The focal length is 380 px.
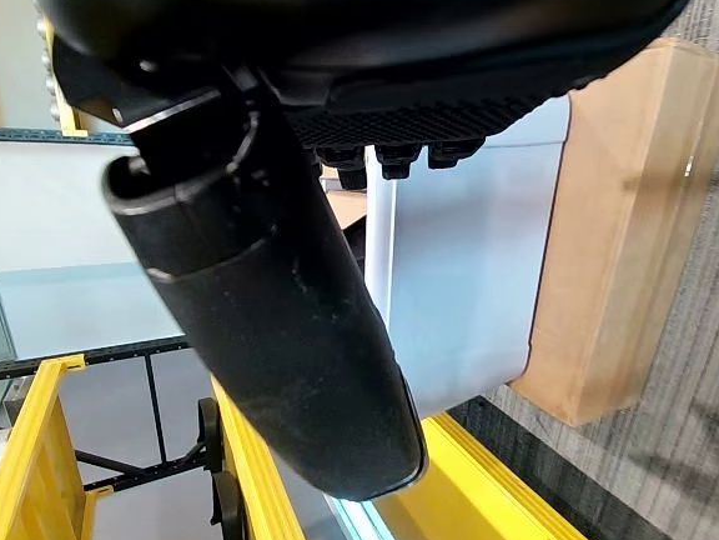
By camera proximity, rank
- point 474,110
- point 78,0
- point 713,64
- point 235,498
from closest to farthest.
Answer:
point 78,0 < point 474,110 < point 713,64 < point 235,498

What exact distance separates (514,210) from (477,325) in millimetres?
166

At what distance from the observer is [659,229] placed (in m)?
0.500

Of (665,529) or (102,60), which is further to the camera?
(665,529)

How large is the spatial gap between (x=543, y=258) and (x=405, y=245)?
0.879 feet

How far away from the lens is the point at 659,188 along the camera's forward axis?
1.564ft

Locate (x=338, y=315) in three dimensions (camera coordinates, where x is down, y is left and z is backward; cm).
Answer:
(0.8, 0.4, -6.5)

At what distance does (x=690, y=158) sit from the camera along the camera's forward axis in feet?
1.612

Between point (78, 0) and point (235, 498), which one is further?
point (235, 498)

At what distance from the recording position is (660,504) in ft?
2.013

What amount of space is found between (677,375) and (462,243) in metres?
0.421

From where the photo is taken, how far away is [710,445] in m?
0.550

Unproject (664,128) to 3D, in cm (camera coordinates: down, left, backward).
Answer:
(-16.8, -36.1, -45.0)

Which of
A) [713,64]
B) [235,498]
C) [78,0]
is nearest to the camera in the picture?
[78,0]

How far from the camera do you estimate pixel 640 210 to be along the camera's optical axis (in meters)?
0.471

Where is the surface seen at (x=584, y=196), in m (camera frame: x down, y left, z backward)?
(-0.099, -0.303, -0.511)

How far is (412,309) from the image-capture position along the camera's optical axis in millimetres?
454

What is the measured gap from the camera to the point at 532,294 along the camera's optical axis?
1.889ft

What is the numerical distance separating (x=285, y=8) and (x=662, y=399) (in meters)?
0.778

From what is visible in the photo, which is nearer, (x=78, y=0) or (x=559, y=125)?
(x=78, y=0)

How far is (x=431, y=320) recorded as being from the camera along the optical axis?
1.563 feet

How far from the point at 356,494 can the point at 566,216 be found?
554mm

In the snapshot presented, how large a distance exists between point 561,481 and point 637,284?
1.595 feet
